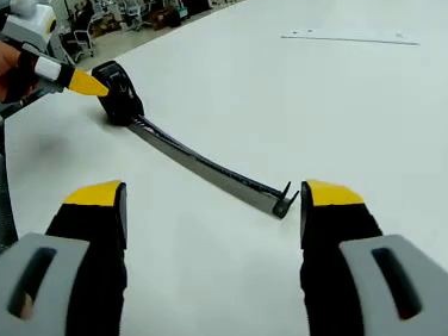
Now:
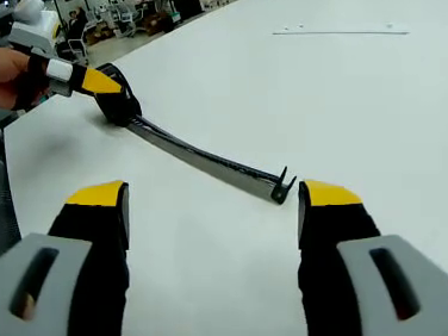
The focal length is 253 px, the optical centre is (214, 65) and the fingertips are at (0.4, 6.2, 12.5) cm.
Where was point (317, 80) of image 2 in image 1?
[324, 89]
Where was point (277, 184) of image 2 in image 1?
[279, 198]
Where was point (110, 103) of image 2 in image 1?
[111, 100]
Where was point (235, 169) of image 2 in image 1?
[238, 181]
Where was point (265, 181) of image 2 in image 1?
[267, 195]
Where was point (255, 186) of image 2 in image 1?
[257, 198]
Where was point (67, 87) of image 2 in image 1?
[56, 85]
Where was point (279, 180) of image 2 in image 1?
[281, 195]
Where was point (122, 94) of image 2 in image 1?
[124, 94]
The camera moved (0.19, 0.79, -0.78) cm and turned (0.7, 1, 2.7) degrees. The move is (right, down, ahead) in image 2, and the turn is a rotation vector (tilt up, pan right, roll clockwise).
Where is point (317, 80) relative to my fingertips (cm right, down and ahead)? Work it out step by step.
In image 1: (324, 89)
Lens distortion: small
With the camera's turn undone = (324, 89) rotated by (-0.7, -1, -2.7) degrees = (320, 87)
Shift in y = 87 − 80 = 7 px, too small to triangulate
Depth ≈ 31.9 cm
Right of the camera ≈ 13.8 cm
Down from the camera ≈ 1.9 cm
Offset = (right, down, depth) − fingertips = (13.8, 1.9, 31.9) − (0.4, 6.2, 12.5) = (13.4, -4.3, 19.4) cm
Between the fingers? no
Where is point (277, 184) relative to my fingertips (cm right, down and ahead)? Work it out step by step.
In image 1: (279, 198)
Lens distortion: too large to triangulate
Depth ≈ 16.3 cm
Right of the camera ≈ 4.5 cm
Down from the camera ≈ 8.5 cm
Offset = (right, down, depth) − fingertips = (4.5, 8.5, 16.3) − (0.4, 6.2, 12.5) = (4.1, 2.3, 3.8) cm
Between the fingers? no
